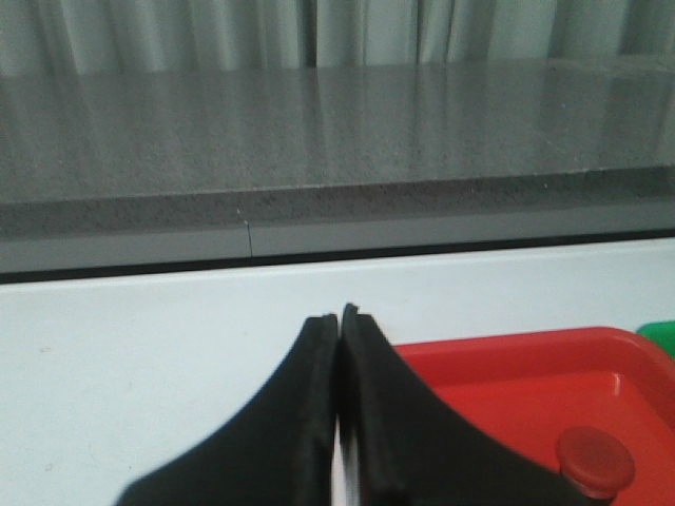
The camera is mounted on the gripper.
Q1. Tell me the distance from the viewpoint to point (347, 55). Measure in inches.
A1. 43.6

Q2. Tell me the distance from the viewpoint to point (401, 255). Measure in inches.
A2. 24.4

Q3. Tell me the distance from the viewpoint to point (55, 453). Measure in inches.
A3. 14.9

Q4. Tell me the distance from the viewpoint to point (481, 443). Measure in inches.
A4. 2.7

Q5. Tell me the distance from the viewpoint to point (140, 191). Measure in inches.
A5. 21.8

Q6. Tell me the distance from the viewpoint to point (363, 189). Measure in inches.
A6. 22.1

